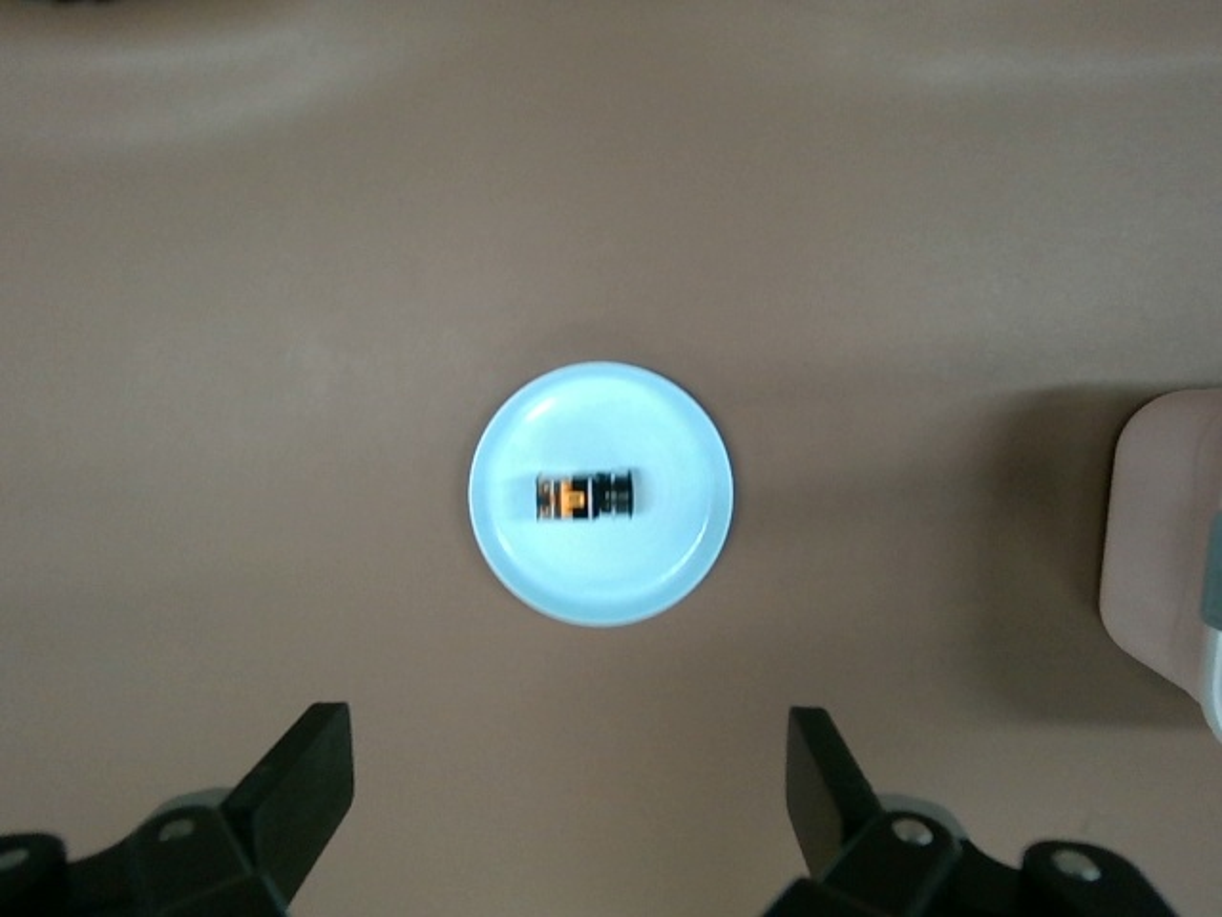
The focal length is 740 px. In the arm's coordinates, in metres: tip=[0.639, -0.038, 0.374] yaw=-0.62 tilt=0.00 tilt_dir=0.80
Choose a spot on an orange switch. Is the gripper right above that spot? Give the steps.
Orange switch: pixel (589, 497)
Where the gripper would land: (603, 512)
Offset right in the image ≈ -0.010 m
Offset up in the image ≈ 0.012 m
Image right, in the arm's axes = (cos(yaw), sin(yaw)) = (cos(-0.62), sin(-0.62)) = (0.814, -0.581)
Image up, in the arm's axes = (-sin(yaw), cos(yaw)) = (0.581, 0.814)
Move = offset right × image right + offset up × image up = -0.010 × (0.814, -0.581) + 0.012 × (0.581, 0.814) = (-0.001, 0.016) m
New position = tip + move = (0.639, -0.038) + (-0.001, 0.016) = (0.638, -0.022) m
Distance to move = √((-0.001)² + 0.016²) = 0.016 m
Lined up (within 0.02 m)? 0.016 < 0.02, so yes
